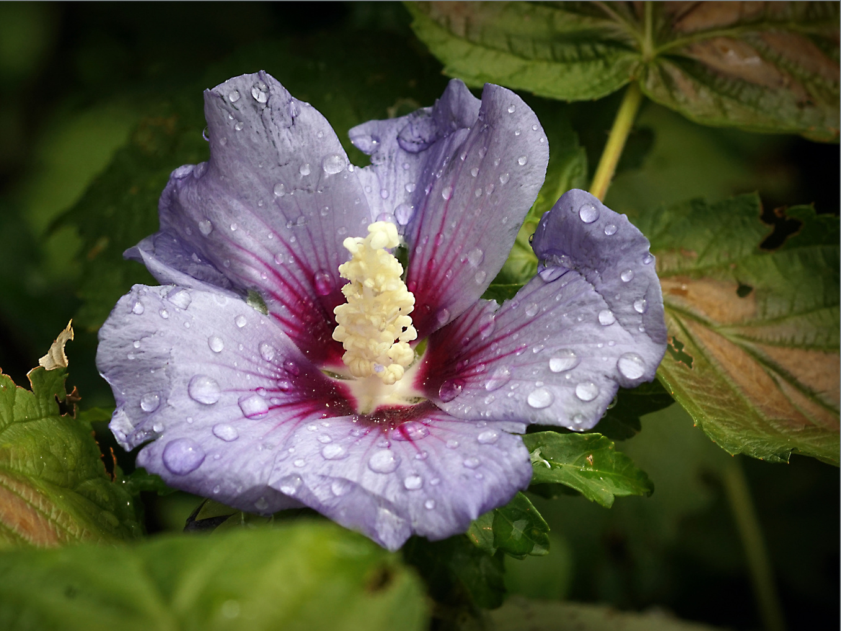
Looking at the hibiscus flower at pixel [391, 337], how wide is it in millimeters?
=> around 76 millimeters
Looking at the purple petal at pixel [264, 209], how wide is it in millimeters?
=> around 34 millimeters
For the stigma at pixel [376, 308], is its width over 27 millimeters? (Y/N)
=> N
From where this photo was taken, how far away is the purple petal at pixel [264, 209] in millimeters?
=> around 175 millimeters
